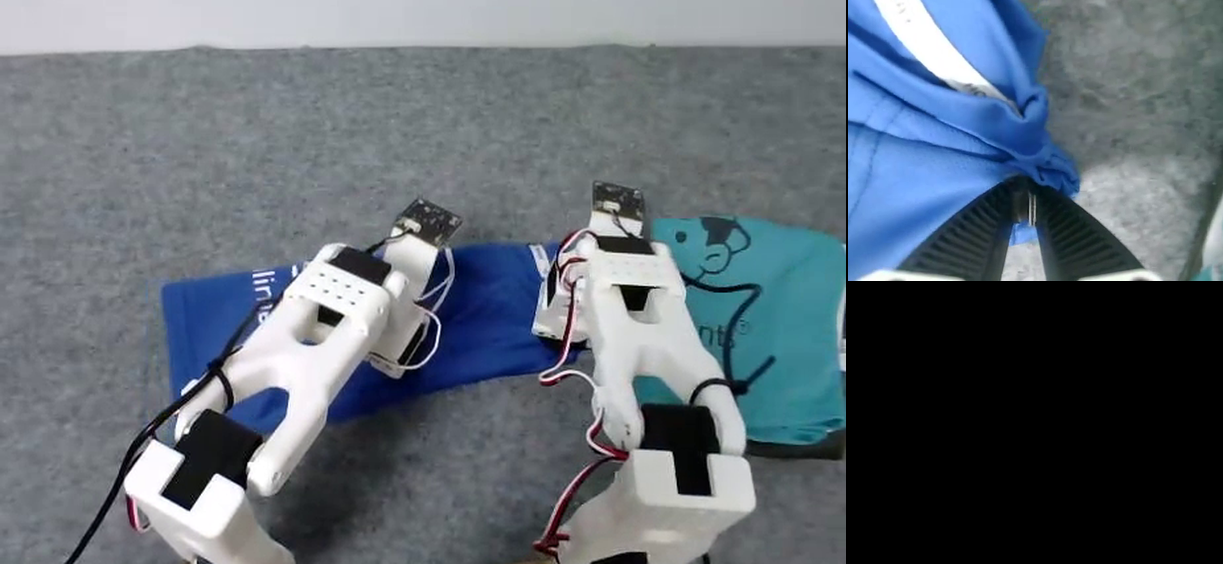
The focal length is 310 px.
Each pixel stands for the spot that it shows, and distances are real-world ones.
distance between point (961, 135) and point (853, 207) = 6 cm
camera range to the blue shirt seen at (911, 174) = 13 cm
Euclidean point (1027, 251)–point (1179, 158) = 8 cm
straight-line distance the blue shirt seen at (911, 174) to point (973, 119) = 4 cm
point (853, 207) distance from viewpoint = 14 cm
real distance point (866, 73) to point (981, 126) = 5 cm
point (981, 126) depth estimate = 12 cm
